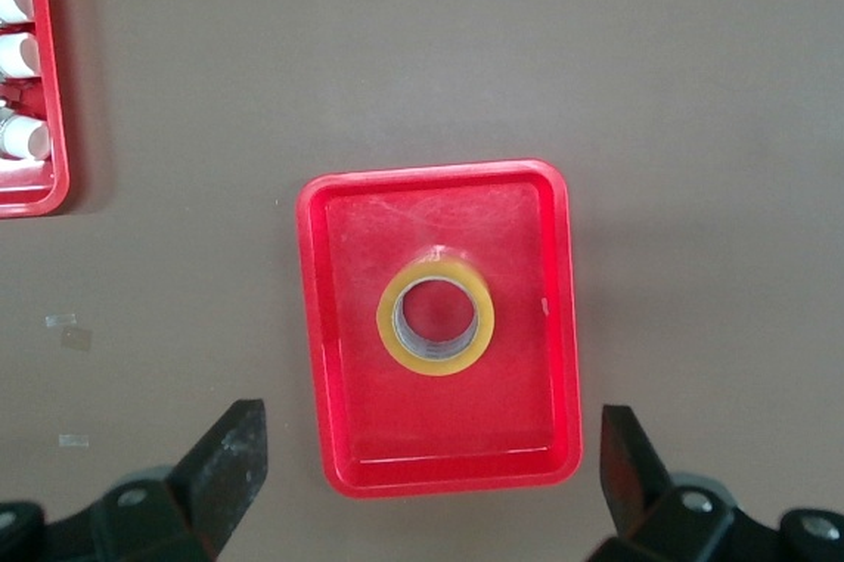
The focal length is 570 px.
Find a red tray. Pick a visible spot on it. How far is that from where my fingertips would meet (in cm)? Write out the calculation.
Where the fingertips would meet: pixel (438, 418), depth ≈ 16.4 cm
Red tray: pixel (496, 422), depth ≈ 60.3 cm
Forward = object depth − fingertip depth = 60.3 − 16.4 = 43.9 cm
Right of the fingertips ≈ 3.3 cm
Down from the fingertips ≈ 16.5 cm
Total distance = √(forward² + right² + down²) = √(43.9² + 3.3² + 16.5²) = 47.0 cm
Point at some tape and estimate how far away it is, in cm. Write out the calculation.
Pixel: (428, 356)
Opposite edges: (379, 335), (490, 298)
Apparent size = √((490 − 379)² + (335 − 298)²) = 117 px
Real size ≈ 11.2 cm
Depth = focal length × real size / apparent size = 570 × 11.2 / 117 = 54.6 cm
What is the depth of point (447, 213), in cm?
58.4
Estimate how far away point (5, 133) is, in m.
0.53
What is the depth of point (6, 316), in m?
0.59
